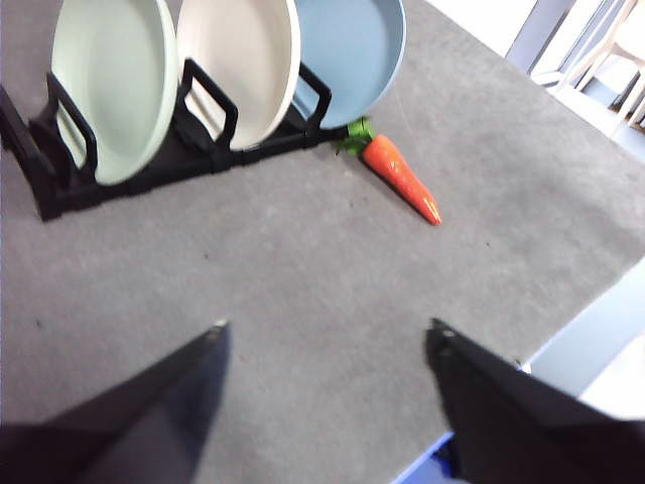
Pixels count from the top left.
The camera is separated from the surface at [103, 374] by 34.9 cm.
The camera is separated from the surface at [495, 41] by 169.6 cm.
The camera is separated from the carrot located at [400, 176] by 58.6 cm.
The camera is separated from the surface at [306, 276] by 46.1 cm.
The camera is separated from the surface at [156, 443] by 8.8 cm.
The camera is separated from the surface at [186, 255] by 44.0 cm.
